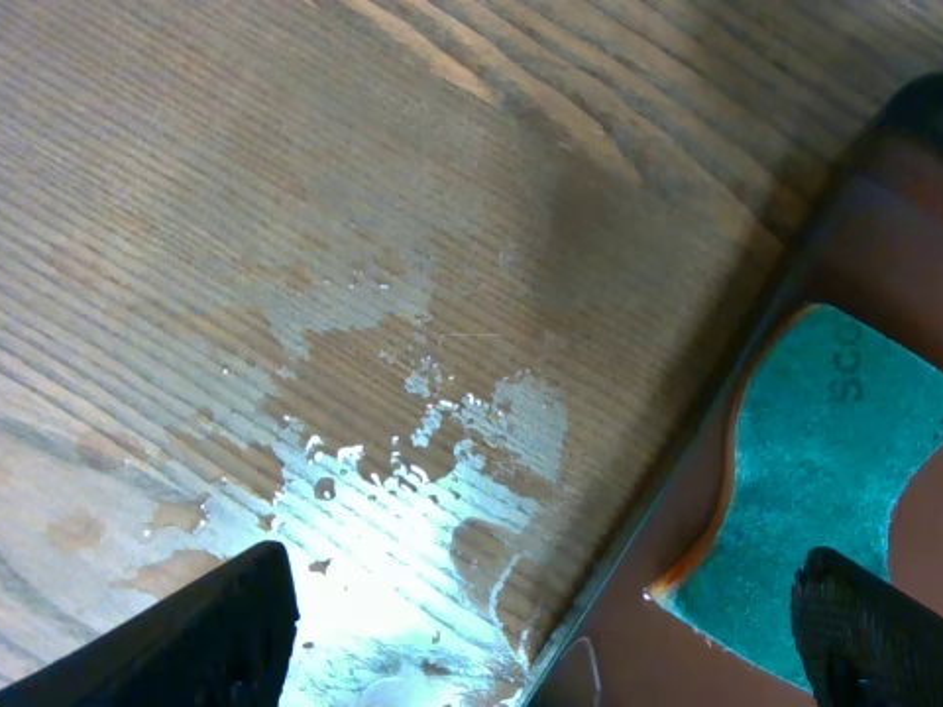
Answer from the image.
**Is the gap between the fingertips and the green sponge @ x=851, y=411 smaller than 3in? (Y/N)**
N.

